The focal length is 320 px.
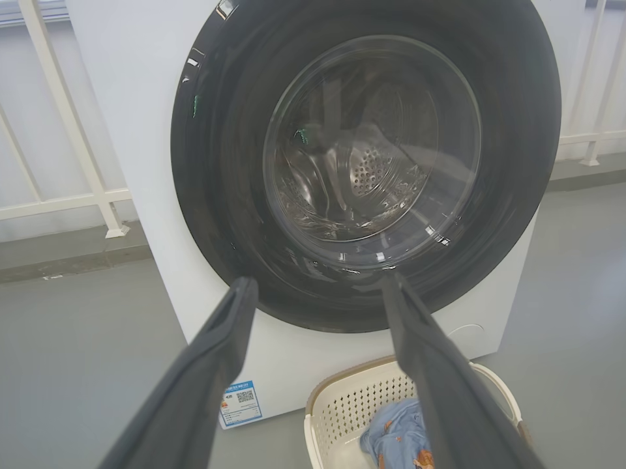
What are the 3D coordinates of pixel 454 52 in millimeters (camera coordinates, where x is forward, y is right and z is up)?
(341, 157, 202)

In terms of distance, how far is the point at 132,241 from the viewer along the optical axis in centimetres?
114.2

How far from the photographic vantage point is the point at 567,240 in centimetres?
104.1

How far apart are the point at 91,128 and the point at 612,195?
201.4 cm

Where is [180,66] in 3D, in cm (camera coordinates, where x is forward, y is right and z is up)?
(30.8, -12.6, 16.2)

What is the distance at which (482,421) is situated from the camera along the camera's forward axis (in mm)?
60

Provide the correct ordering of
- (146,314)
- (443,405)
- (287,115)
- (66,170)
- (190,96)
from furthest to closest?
(66,170), (146,314), (287,115), (190,96), (443,405)

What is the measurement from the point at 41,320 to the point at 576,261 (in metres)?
1.584

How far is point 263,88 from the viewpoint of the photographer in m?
0.332

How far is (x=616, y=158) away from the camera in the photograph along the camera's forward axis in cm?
143.9

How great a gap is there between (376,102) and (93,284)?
1089 millimetres

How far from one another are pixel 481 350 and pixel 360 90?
0.564 meters

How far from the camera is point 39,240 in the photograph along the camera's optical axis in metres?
1.230

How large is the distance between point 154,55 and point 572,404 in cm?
82.8

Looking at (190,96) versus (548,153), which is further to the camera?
(548,153)

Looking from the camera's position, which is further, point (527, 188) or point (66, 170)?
point (66, 170)

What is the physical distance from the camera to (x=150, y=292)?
976mm

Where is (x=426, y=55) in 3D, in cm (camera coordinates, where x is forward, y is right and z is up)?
(35.0, 12.8, 20.3)

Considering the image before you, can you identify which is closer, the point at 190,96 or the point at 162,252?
the point at 190,96

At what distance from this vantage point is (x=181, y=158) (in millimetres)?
327

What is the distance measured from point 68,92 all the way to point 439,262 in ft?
3.844

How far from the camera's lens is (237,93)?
320mm

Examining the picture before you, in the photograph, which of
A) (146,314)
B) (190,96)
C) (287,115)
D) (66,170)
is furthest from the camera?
(66,170)
